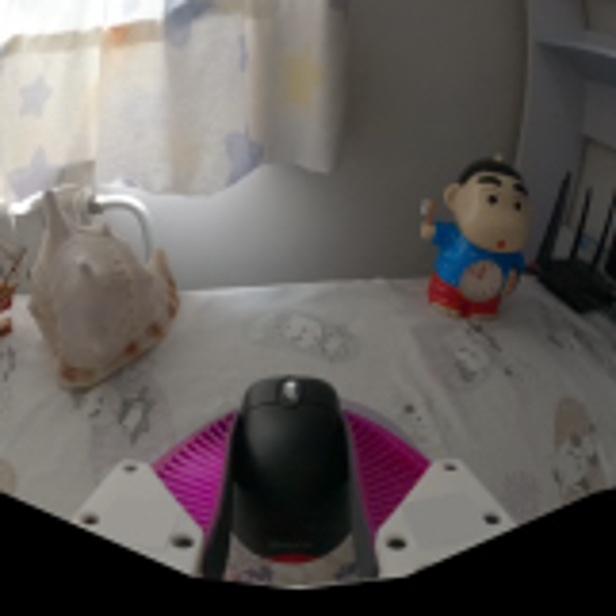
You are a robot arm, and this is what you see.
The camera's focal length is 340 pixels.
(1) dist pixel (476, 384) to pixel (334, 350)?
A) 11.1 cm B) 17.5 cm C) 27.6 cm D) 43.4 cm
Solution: B
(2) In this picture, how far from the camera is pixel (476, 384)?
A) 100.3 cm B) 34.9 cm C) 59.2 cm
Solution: B
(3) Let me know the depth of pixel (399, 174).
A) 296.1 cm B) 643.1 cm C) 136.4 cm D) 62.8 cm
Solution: D
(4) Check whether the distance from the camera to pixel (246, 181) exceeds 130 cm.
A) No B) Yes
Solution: A
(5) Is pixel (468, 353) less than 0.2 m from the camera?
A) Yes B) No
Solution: B
